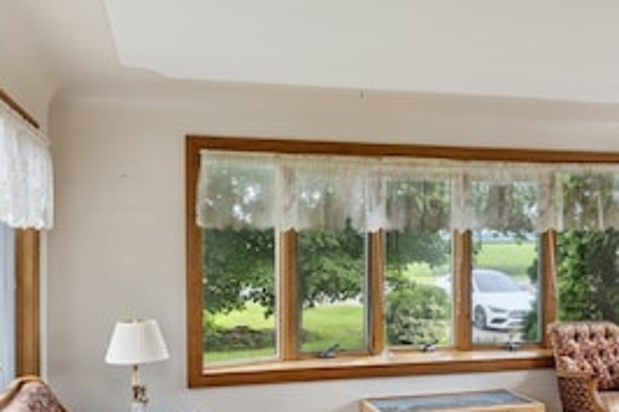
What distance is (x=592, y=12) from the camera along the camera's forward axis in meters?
2.84

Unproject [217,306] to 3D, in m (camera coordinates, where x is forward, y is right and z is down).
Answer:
(4.44, -0.57, 0.64)

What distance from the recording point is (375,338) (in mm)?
4628

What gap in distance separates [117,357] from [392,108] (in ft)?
7.55

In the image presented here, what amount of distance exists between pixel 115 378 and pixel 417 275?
6.71 feet

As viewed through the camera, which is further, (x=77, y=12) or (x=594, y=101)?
(x=594, y=101)

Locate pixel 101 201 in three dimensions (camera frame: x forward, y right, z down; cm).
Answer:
(435, -123, -1)

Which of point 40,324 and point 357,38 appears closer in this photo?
point 357,38

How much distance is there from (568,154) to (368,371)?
6.82ft

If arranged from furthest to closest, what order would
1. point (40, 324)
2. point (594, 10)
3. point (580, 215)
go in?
point (580, 215) > point (40, 324) > point (594, 10)

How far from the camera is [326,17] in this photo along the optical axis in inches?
117

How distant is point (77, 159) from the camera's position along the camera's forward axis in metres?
4.35

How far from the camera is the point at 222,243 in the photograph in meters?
4.47

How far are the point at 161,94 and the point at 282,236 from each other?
3.65 feet

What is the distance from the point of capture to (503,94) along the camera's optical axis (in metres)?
4.30

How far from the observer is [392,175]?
465 centimetres

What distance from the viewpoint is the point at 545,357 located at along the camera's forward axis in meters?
4.69

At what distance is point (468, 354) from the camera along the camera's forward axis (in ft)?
15.3

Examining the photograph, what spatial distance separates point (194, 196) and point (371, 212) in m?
1.11

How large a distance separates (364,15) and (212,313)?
2237mm

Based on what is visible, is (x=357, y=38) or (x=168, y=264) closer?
(x=357, y=38)

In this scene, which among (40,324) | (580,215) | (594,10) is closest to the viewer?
(594,10)

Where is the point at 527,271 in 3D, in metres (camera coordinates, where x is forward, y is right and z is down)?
(4.90, 1.55, 0.47)
